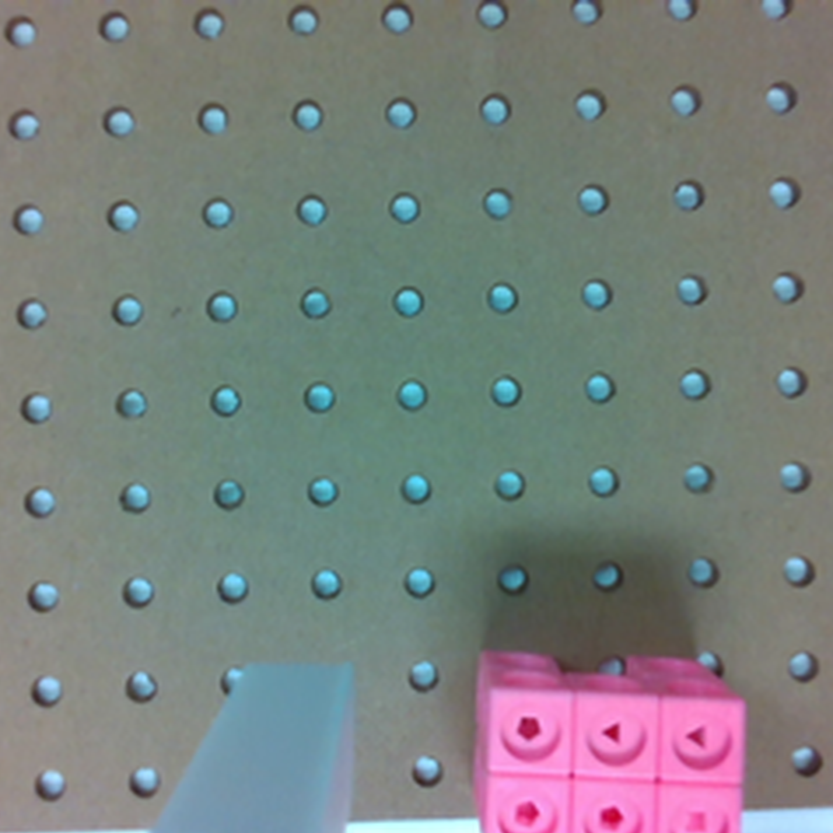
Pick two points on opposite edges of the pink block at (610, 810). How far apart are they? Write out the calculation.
True size ~ 1.9 cm
Edge pixels: (572, 810), (656, 810)
Size in pixels = 656 - 572 = 84 px
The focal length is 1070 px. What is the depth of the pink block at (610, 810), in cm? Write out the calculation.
Distance = focal length * true size / size in pixels = 1070 * 1.9 / 84 = 24.2 cm
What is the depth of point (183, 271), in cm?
28.9
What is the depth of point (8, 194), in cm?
29.0
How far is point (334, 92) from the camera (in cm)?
28.9
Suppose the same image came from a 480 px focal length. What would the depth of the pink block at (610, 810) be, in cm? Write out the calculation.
Distance = focal length * true size / size in pixels = 480 * 1.9 / 84 = 10.9 cm
